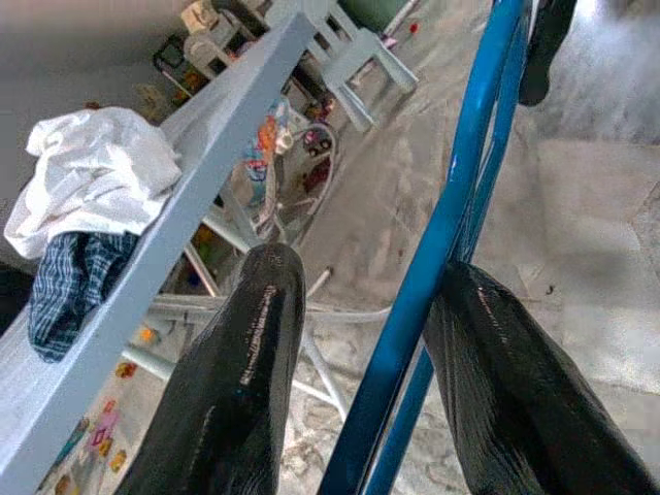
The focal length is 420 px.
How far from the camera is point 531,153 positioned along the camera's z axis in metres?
1.196

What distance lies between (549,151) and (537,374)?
1.267 metres

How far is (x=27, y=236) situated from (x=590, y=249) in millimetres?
1051

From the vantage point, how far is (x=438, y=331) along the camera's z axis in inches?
3.45

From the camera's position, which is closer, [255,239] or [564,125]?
[255,239]

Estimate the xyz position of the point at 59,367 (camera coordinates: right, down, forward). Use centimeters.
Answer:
(-32.2, 14.2, 49.1)

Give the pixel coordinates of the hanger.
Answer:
(465, 155)

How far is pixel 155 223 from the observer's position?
1.776ft

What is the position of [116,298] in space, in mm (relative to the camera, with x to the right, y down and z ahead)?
(-253, 60, 487)

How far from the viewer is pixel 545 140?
118.9cm

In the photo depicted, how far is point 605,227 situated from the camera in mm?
929

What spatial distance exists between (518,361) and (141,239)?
558mm

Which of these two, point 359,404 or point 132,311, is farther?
point 132,311

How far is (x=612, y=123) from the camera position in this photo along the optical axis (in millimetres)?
1075

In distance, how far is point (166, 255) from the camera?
1.717 feet

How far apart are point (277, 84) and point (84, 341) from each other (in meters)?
0.445

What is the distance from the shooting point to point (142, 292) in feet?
1.659
